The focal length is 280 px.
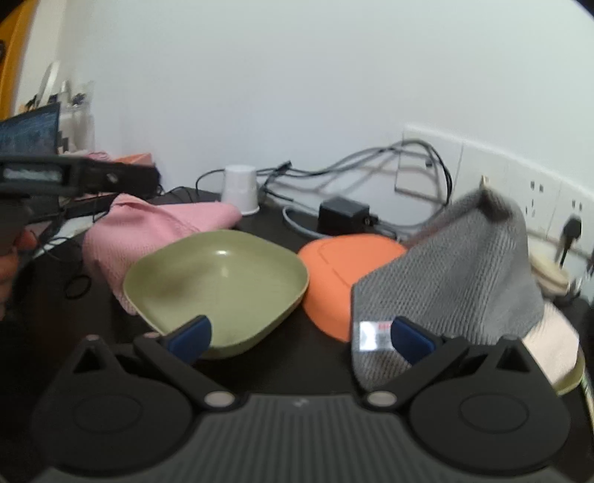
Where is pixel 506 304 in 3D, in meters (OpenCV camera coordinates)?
(0.159, 0.038, 0.168)

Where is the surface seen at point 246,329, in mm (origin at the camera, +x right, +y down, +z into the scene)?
(-43, 58, 208)

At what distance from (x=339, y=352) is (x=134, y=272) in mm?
184

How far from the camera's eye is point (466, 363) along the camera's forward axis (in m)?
0.076

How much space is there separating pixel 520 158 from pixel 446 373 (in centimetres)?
37.2

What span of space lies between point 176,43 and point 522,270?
713mm

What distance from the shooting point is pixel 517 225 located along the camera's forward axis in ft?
0.554

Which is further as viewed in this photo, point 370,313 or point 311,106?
point 311,106

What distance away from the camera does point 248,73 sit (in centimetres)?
39.8

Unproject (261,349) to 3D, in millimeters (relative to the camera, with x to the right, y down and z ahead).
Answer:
(-30, 70, 197)

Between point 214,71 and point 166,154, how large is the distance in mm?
232

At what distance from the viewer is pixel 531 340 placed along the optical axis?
14.1cm

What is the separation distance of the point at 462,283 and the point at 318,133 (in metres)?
0.315

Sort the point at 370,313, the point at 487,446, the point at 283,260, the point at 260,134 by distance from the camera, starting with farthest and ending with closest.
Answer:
the point at 260,134, the point at 283,260, the point at 370,313, the point at 487,446

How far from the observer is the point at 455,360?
0.072m

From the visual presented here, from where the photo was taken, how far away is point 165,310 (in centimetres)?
21.1

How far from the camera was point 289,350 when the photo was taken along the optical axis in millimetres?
200

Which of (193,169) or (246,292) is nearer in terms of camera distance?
(246,292)

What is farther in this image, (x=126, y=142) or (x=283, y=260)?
(x=126, y=142)

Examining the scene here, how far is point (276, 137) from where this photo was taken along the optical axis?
431 mm

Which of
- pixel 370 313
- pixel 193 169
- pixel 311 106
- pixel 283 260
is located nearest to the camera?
pixel 370 313

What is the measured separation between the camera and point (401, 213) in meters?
0.393

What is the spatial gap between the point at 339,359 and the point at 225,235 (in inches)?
6.73
